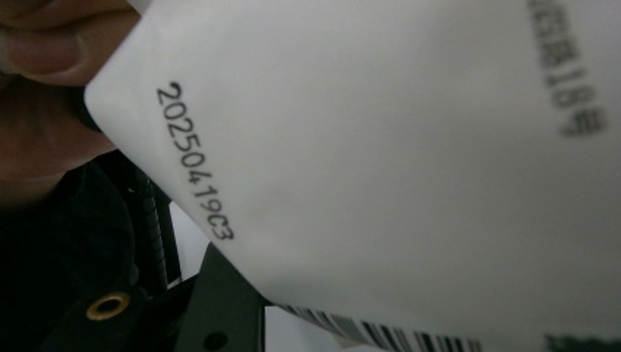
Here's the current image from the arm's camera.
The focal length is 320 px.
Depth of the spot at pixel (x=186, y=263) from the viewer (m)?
0.30 meters
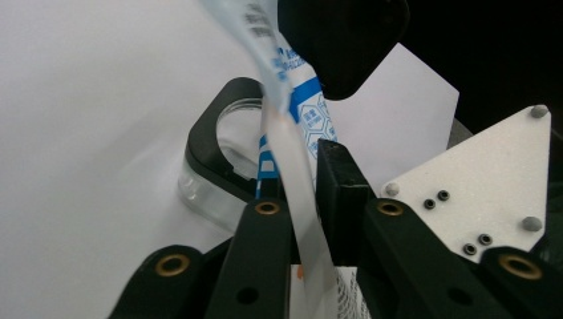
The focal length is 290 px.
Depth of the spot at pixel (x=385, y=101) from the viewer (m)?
0.37 meters
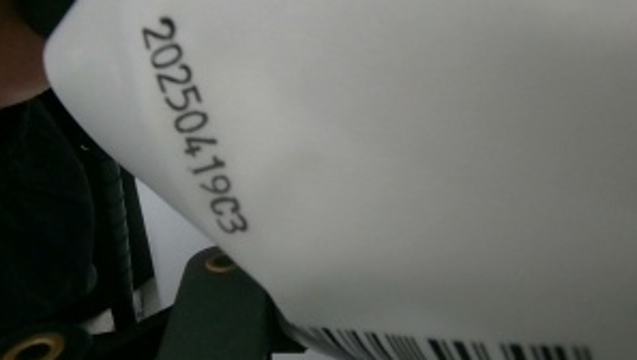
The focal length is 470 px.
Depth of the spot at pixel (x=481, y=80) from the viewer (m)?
0.05 meters
